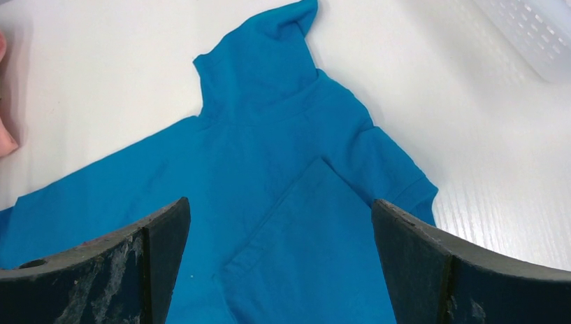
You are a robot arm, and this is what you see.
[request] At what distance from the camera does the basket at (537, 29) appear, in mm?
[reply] 218 mm
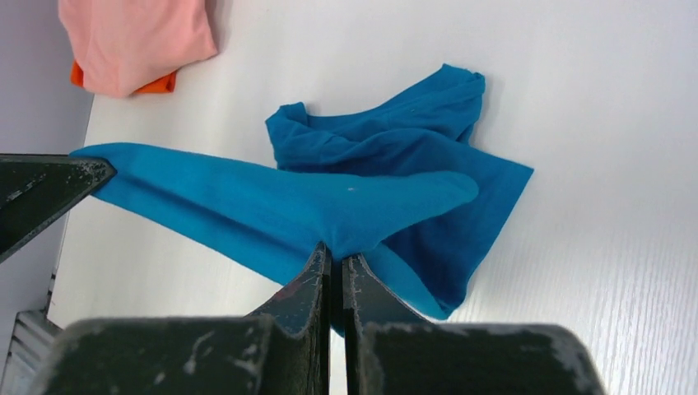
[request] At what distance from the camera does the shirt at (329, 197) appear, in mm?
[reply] 156 mm
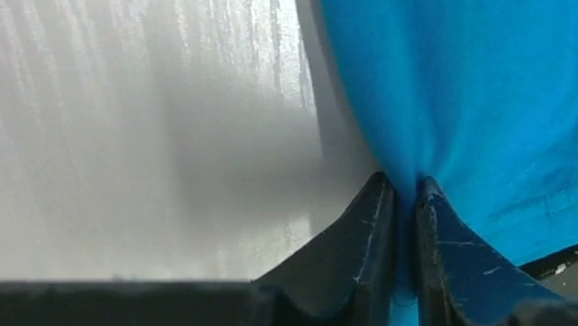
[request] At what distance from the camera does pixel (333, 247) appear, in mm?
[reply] 96 mm
